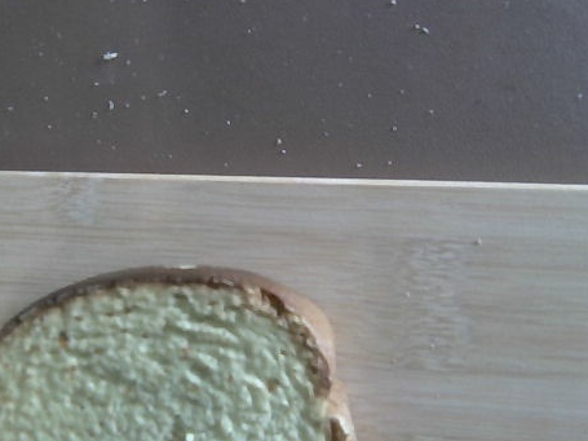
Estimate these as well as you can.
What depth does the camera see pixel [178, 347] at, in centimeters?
About 15.7 centimeters from the camera.
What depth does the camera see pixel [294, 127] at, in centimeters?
About 19.7 centimeters from the camera.
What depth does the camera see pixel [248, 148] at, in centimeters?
About 19.8 centimeters from the camera.
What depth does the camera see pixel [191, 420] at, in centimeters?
About 15.7 centimeters from the camera.
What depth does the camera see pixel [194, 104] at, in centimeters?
About 20.0 centimeters from the camera.
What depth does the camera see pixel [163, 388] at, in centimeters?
About 15.7 centimeters from the camera.
